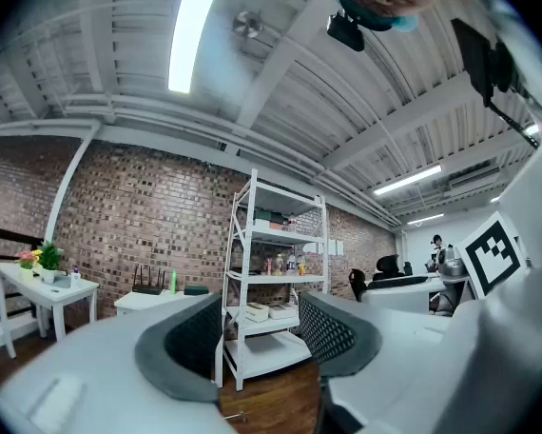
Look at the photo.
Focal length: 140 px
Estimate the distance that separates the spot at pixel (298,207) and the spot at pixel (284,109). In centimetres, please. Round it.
129 centimetres
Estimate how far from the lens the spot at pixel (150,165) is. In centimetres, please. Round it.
136 centimetres
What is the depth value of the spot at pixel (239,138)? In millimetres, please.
1659 millimetres
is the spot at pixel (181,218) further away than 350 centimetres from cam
nope
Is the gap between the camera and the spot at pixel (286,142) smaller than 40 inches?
nope
